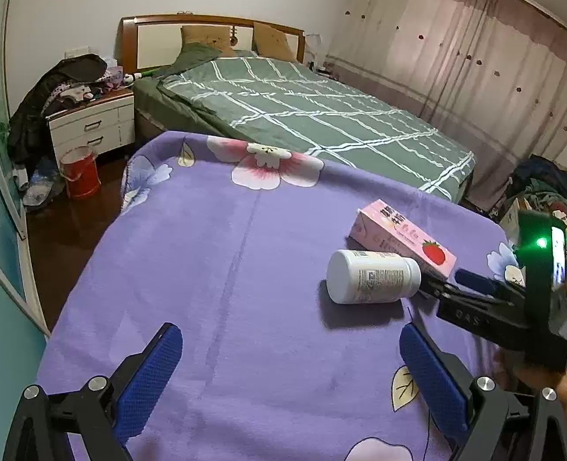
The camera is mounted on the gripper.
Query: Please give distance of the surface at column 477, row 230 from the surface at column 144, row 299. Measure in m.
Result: 0.494
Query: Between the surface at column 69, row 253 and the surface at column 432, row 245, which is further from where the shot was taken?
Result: surface at column 69, row 253
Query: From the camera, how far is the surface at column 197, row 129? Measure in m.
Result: 1.074
